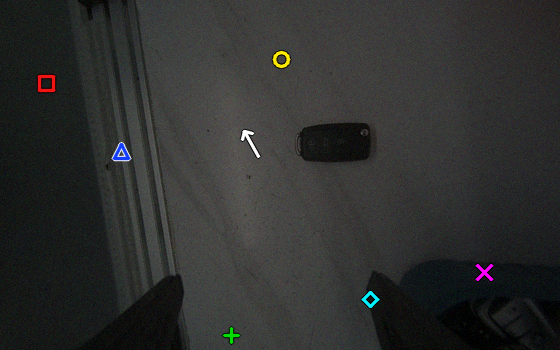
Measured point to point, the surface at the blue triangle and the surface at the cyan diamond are 317 millimetres apart.
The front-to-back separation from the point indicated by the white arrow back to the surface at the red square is 70 millimetres.
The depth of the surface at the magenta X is 148 millimetres.
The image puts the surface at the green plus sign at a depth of 242 millimetres.
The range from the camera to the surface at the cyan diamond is 95 millimetres.
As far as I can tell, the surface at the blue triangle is 266 millimetres from the camera.
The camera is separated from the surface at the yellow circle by 207 millimetres.
